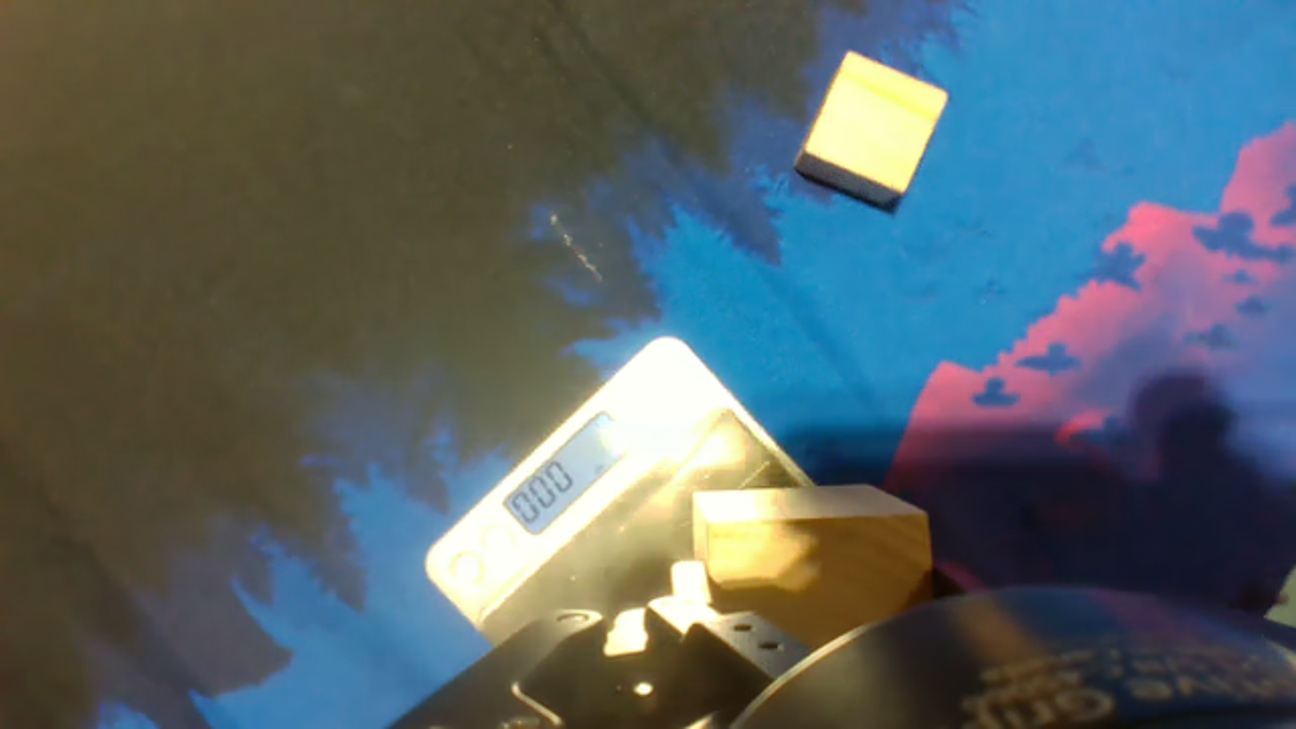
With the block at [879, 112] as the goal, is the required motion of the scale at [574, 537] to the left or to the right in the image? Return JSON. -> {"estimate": "right"}
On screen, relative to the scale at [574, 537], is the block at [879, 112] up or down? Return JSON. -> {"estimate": "up"}
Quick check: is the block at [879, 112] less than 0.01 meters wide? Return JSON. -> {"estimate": false}
